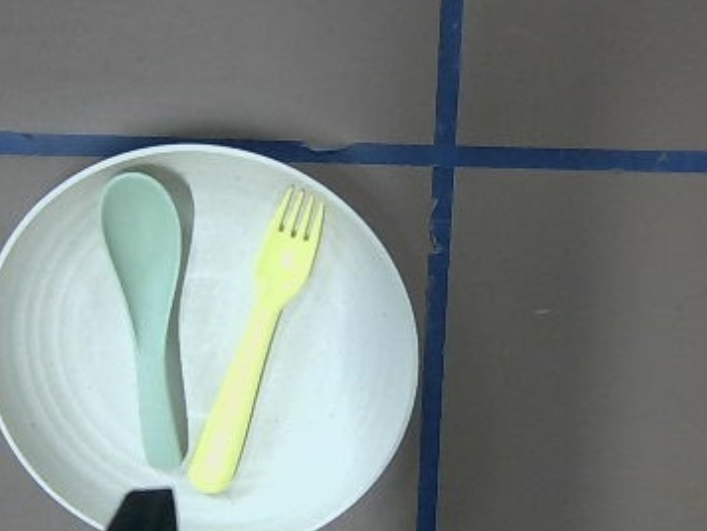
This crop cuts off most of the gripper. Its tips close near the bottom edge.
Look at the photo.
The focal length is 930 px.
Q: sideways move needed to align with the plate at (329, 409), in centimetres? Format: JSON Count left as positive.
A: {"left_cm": 4.6}
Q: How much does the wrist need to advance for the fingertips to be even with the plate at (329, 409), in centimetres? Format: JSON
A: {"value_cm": 28.6}
